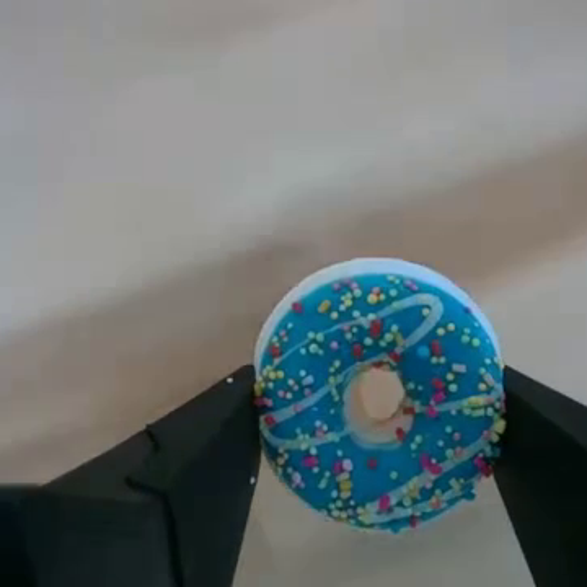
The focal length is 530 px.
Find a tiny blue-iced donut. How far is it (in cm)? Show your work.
Location: (377, 315)
Edges: (379, 260), (379, 529)
Span in pixels = 529 − 260 = 269 px
Physical span ≈ 4.7 cm
Depth = focal length × physical span ÷ span in pixels = 530 × 4.7 ÷ 269 = 9.3 cm
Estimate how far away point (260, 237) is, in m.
0.132
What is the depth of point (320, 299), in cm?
9.0
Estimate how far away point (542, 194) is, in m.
0.137
